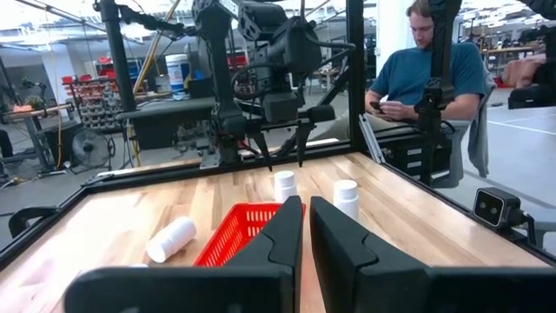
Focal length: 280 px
Looking at the image, is the white cap at (x=344, y=186) situated on the gripper's left or right?
To line up with the white cap at (x=344, y=186), the gripper must shift right.

is the red basket at (x=248, y=217) on the gripper's right side
Yes or no?
no

how much further forward from the gripper tips to the red basket at (x=248, y=217)
The fingertips would draw level with the red basket at (x=248, y=217) after a forward move of 11.2 inches.

Tool tip moves 15 inches along its heading. Still short of the white cap at (x=344, y=186) afterwards? Yes or no?
no

